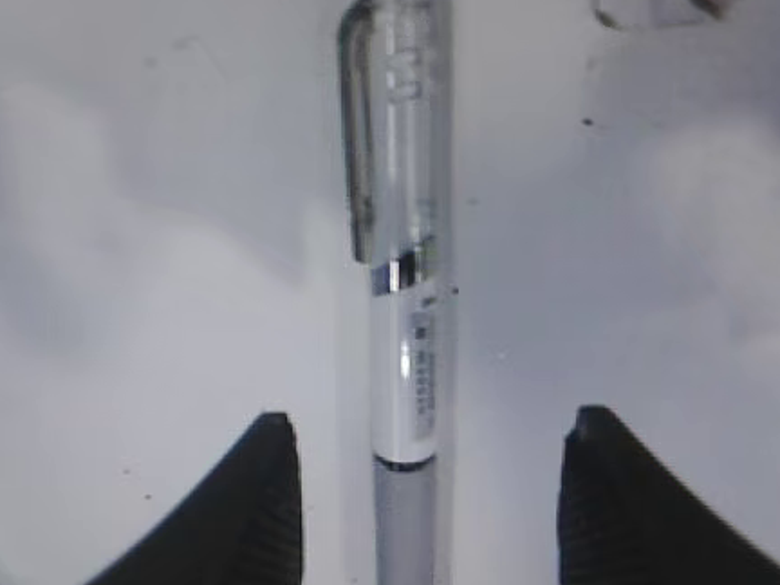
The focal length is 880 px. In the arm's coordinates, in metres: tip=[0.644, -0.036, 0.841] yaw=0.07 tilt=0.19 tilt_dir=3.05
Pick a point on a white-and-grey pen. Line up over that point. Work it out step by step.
White-and-grey pen: pixel (403, 304)
Going straight down, the gripper lands at: (460, 308)
Error right in the picture ~ -0.010 m
Error up in the picture ~ 0.004 m
Picture right, in the arm's axes = (cos(yaw), sin(yaw)) = (cos(0.07), sin(0.07)) = (0.998, 0.070)
Picture up, in the arm's axes = (-sin(yaw), cos(yaw)) = (-0.070, 0.998)
Move = error right * picture right + error up * picture up = -0.010 * (0.998, 0.070) + 0.004 * (-0.070, 0.998) = (-0.010, 0.003) m
Goal = tip + move = (0.644, -0.036) + (-0.010, 0.003) = (0.634, -0.033) m
Length of the move = sqrt((-0.010)**2 + 0.003**2) = 0.010 m
Lined up to begin with (within 0.02 m)? 0.010 < 0.02, so yes
